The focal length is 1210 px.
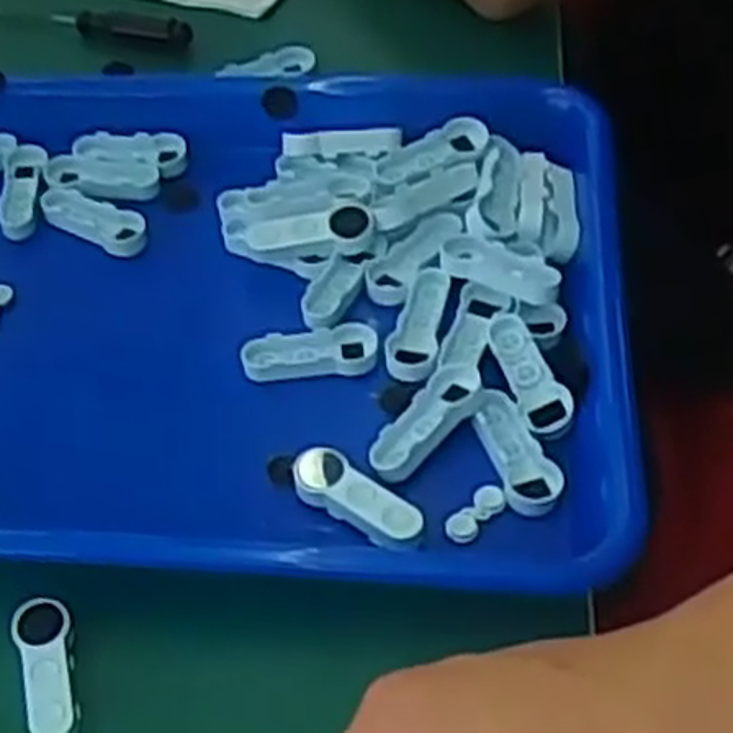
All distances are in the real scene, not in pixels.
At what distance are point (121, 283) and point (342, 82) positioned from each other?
124 millimetres

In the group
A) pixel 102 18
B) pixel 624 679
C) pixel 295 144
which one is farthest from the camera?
pixel 102 18

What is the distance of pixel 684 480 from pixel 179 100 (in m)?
0.446

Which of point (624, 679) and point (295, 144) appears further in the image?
point (295, 144)

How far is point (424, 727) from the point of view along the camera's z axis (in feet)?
0.818

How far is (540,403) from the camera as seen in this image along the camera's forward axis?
0.434 metres

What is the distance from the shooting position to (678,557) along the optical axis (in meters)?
0.798

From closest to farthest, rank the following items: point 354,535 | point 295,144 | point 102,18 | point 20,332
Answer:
point 354,535 < point 20,332 < point 295,144 < point 102,18

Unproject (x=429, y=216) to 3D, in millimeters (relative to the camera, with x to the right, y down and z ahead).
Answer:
(24, -58, 484)

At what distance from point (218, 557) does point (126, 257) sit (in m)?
0.166

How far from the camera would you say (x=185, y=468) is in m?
0.429

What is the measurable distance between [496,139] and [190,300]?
0.141 metres

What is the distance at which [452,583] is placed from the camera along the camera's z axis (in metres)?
0.370

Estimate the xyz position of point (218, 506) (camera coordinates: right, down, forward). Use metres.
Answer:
(-0.052, 0.049, 0.416)

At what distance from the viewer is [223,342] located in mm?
455

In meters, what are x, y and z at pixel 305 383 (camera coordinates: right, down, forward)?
(-0.023, 0.006, 0.448)

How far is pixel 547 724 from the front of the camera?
245mm

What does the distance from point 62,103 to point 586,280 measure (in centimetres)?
23.2

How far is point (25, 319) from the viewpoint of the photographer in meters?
0.467

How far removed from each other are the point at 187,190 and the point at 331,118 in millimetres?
67

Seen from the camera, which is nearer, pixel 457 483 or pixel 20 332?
pixel 457 483

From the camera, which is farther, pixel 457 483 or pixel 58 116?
pixel 58 116

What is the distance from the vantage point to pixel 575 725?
24.5 cm
